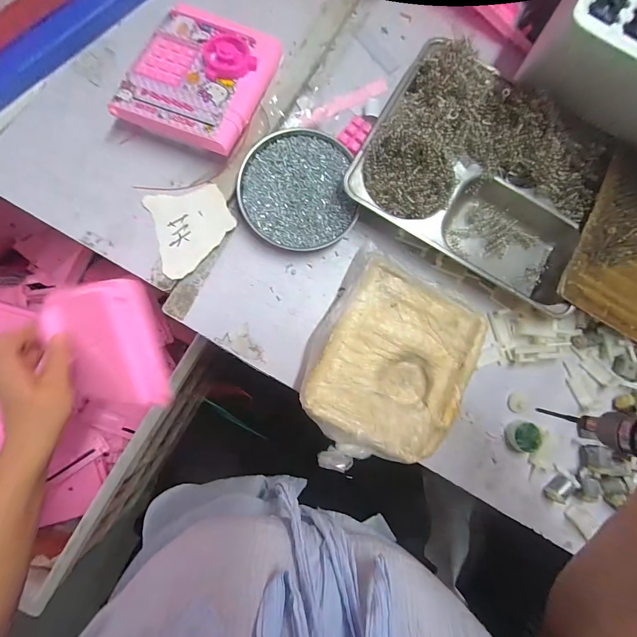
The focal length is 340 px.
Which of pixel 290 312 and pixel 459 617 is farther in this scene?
pixel 290 312

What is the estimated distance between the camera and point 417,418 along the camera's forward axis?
0.361m

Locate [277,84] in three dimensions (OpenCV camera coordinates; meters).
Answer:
(-0.049, -0.275, 0.401)

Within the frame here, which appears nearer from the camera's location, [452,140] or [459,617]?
[459,617]

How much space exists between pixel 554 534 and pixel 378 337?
0.979ft

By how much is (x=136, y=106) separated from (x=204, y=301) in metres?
0.207

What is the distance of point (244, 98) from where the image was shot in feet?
1.191

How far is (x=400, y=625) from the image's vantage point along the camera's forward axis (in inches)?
8.98

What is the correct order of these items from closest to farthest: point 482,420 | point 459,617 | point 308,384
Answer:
point 459,617
point 308,384
point 482,420

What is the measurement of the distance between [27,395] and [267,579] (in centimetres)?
29.7

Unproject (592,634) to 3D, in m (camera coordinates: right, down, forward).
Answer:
(0.210, 0.242, 0.260)

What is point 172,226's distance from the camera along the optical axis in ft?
1.239

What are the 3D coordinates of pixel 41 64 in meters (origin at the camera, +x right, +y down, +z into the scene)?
(-0.314, -0.287, 0.385)

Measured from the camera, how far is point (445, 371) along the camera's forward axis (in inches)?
14.23

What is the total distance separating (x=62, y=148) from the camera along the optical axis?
15.07 inches

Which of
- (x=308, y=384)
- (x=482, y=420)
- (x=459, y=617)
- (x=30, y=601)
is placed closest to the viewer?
(x=459, y=617)

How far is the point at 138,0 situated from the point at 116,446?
76.0 cm

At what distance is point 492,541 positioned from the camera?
85.8 cm

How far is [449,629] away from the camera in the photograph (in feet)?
0.789

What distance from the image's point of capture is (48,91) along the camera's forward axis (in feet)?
1.275

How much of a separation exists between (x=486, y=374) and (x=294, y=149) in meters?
0.339

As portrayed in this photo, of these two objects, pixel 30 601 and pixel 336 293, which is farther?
pixel 30 601

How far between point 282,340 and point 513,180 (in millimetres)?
318
